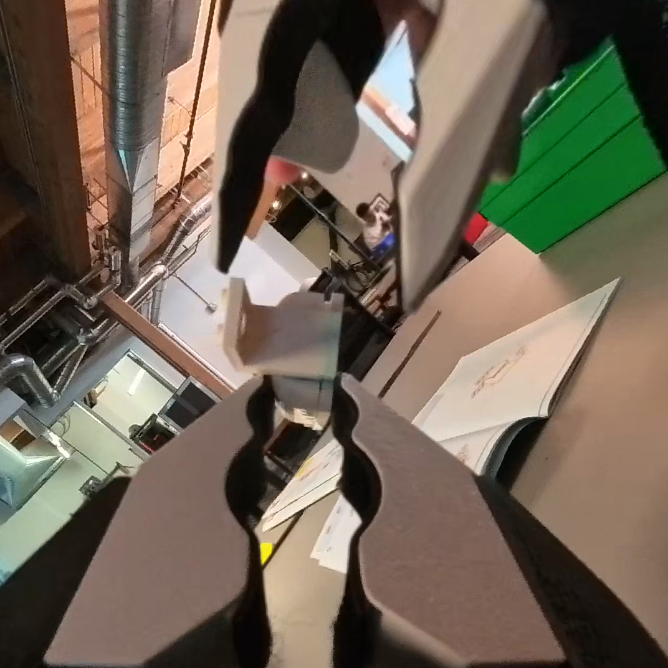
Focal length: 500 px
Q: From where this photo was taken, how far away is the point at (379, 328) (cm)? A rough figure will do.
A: 253 centimetres
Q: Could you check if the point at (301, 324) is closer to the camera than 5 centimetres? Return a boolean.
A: false
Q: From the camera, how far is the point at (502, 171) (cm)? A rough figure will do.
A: 15 centimetres
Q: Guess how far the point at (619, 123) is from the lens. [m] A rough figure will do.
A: 0.44 metres
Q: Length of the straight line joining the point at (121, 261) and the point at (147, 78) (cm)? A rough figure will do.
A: 210 centimetres
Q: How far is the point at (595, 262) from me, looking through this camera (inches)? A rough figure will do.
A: 17 inches
